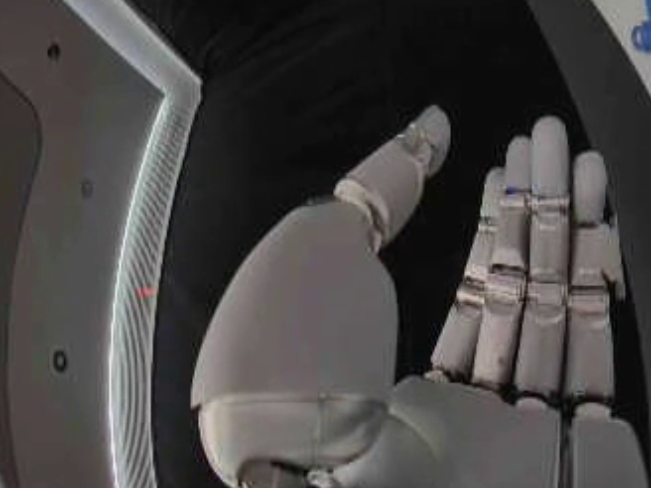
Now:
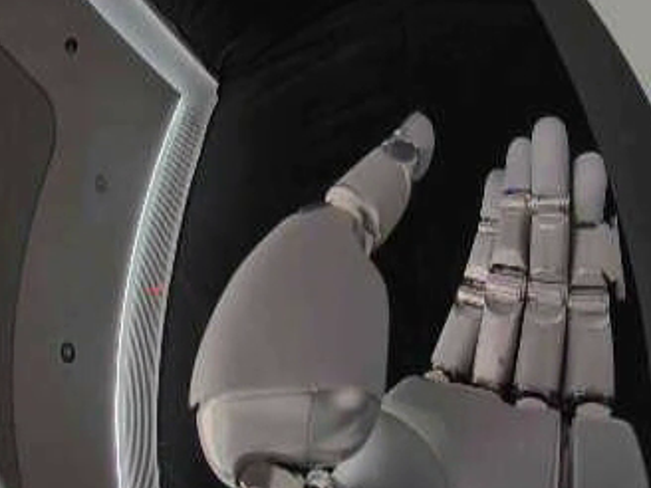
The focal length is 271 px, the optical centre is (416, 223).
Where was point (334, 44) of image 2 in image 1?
[316, 34]
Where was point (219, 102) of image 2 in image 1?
[203, 99]
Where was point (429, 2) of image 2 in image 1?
out of view
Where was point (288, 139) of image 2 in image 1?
[273, 132]
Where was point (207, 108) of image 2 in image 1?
[191, 106]
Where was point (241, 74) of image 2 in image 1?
[224, 70]
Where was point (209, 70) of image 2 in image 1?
[192, 68]
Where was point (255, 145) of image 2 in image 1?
[240, 141]
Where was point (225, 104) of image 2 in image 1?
[209, 101]
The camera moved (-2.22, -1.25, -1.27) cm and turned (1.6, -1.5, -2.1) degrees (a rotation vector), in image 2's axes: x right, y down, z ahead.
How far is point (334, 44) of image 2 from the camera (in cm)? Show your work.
Match in image 1: (316, 34)
Lens distortion: too large to triangulate
Estimated depth ≈ 115.7 cm
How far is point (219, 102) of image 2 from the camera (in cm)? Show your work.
Match in image 1: (203, 99)
Lens distortion: too large to triangulate
Estimated depth ≈ 139.2 cm
